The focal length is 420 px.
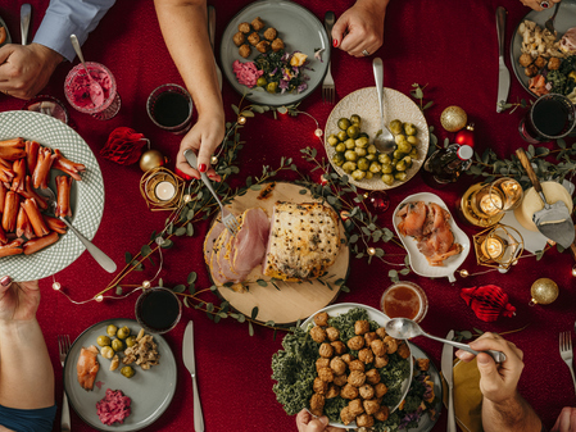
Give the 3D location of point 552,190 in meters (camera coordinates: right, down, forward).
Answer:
(1.39, -0.13, 2.26)

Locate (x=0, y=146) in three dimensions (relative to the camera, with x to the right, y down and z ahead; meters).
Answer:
(-1.22, -0.29, 1.73)

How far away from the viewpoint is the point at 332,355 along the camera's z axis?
1.82 m

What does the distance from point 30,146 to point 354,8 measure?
1836mm

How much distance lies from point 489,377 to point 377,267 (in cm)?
74

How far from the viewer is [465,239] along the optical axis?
7.44 feet

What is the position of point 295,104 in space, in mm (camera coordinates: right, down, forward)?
(42, -636, 2396)

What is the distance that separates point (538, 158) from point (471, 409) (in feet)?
4.71

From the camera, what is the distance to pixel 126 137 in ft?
7.30

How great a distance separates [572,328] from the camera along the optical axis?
7.79ft

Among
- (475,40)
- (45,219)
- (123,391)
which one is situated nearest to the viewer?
(45,219)

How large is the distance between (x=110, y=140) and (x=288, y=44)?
1131 millimetres

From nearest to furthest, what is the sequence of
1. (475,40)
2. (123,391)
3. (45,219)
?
(45,219) → (123,391) → (475,40)

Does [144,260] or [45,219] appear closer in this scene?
[45,219]

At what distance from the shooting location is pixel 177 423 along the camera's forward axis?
7.30 feet

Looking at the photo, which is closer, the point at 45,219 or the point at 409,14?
the point at 45,219

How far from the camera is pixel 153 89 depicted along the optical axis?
2428 millimetres

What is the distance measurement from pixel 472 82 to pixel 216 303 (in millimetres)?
1961

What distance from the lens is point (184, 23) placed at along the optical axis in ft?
7.24

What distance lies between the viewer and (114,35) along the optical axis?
2446 millimetres

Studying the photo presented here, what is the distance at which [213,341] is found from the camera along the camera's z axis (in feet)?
7.50

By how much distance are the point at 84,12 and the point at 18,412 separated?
82.6 inches
